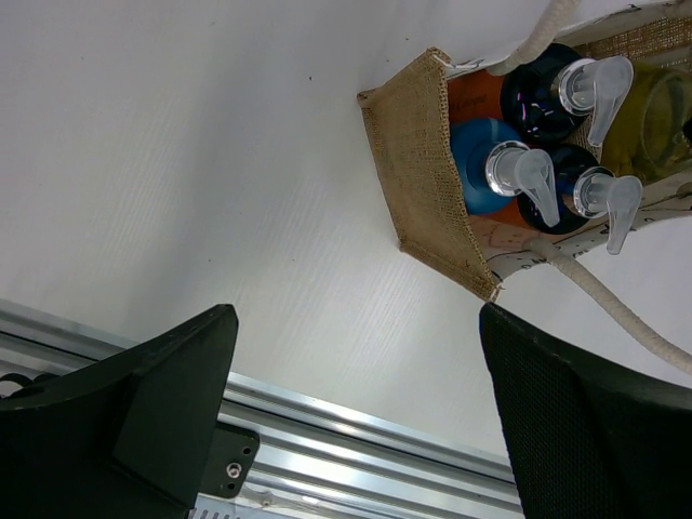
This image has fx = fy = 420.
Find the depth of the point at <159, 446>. Approx. 9.4 cm
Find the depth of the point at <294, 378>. Approx. 39.6 cm
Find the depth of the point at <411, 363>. Approx. 41.7 cm
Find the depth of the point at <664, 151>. Approx. 24.3 cm
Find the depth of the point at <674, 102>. Approx. 23.5 cm
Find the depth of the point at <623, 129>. Approx. 24.1 cm
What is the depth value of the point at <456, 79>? Approx. 27.1 cm
